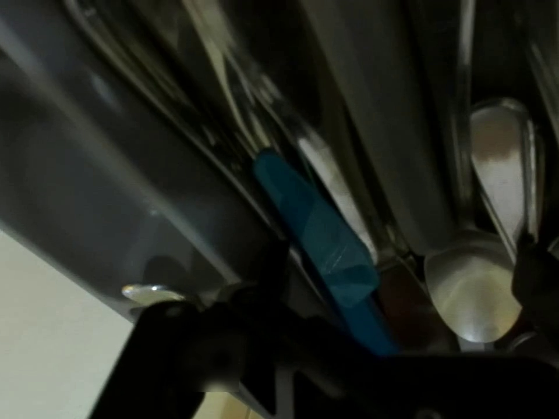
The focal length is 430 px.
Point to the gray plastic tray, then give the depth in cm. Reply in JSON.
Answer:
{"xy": [73, 191], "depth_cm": 16.9}

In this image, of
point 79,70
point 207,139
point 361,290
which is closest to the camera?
point 79,70

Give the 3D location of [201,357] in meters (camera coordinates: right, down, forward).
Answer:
(-0.020, 0.038, 0.111)

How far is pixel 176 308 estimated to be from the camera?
11.0cm

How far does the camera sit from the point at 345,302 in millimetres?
174

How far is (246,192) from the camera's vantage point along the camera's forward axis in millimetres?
145

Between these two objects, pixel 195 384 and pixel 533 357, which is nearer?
pixel 195 384

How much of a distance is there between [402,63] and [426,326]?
0.14m

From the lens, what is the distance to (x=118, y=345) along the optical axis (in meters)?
1.60

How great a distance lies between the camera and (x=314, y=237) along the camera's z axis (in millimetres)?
148

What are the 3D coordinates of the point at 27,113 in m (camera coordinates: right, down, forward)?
(-0.087, -0.033, 0.158)

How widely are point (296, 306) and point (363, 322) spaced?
0.03 metres

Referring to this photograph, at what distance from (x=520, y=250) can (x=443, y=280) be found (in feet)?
0.11

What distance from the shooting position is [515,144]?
124mm

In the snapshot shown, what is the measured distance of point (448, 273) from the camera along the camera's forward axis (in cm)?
17.0

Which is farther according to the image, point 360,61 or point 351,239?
point 351,239

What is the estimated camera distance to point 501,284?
0.542ft

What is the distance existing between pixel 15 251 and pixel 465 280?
1.44 m
